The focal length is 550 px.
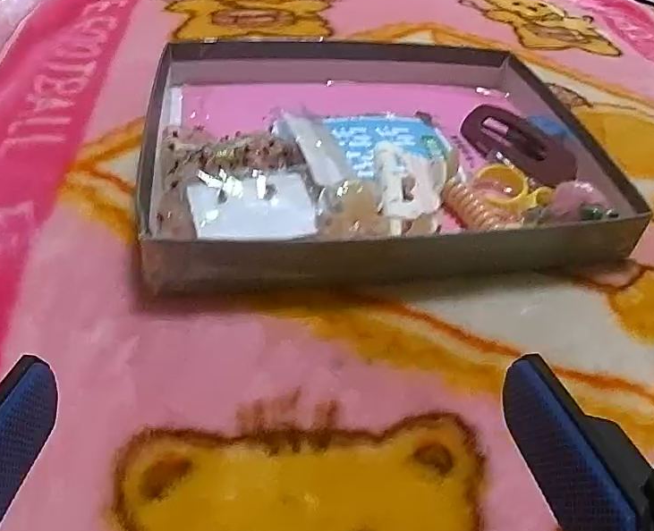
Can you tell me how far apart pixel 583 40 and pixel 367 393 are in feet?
1.942

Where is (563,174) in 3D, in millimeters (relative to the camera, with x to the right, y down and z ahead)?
(159, -57, 342)

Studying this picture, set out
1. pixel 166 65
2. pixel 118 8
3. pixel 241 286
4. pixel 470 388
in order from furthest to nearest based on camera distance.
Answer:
pixel 118 8 > pixel 166 65 > pixel 241 286 > pixel 470 388

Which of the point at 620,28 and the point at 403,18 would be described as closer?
the point at 403,18

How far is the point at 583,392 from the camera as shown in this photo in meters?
0.250

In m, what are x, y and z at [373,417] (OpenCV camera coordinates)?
(0.021, 0.067, 0.235)

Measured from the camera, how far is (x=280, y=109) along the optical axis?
40.2 centimetres

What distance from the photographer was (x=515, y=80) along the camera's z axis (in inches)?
17.66

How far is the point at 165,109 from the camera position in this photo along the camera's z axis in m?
0.362

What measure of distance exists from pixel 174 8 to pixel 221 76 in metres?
0.179

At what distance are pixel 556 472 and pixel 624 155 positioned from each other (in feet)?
1.368

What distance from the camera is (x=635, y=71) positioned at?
22.20 inches

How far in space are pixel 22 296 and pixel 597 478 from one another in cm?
26.9

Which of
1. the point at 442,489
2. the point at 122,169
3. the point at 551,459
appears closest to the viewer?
the point at 551,459

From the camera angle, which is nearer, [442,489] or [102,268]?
[442,489]

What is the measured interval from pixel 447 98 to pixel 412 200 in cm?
18.6

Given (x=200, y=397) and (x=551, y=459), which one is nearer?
(x=551, y=459)

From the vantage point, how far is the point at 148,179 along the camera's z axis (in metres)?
0.291

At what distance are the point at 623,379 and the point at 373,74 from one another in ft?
1.027

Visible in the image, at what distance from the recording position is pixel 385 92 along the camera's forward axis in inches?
17.24

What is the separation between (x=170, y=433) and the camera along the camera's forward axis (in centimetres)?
21.6

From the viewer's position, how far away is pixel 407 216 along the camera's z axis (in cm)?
28.8

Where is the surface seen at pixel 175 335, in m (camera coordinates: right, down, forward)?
(-0.071, 0.034, 0.254)
